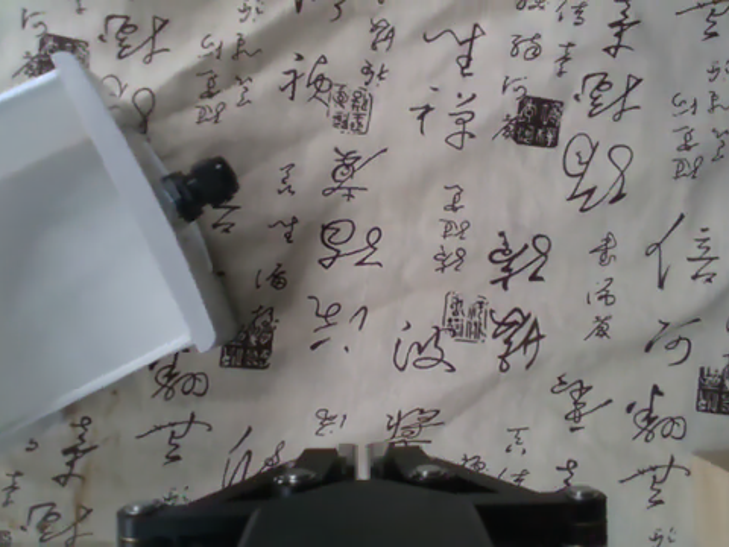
### Work out how far pixel (442, 262) is from the camera's viewpoint. (Unit: mm) Tell me briefly.
Pixel (442, 262) is at a depth of 439 mm.

### How far away from the viewer does pixel (359, 101) sit, in mm? Tell me briefly.
Pixel (359, 101) is at a depth of 442 mm.

### How far does the camera sit from pixel (359, 56), in mm? Tell me briefly.
Pixel (359, 56) appears at a camera distance of 440 mm.

### What's the camera depth reading for pixel (40, 331), in mm? Tell me briefly.
Relative to the camera, pixel (40, 331) sits at a depth of 430 mm.

### How far from pixel (720, 251) is pixel (605, 211), in mm? Tell me briefly.
Going straight from pixel (605, 211) to pixel (720, 251) covers 78 mm.

### How far does the camera sit from pixel (720, 251), in mm? Tell me briefly.
Pixel (720, 251) is at a depth of 440 mm.

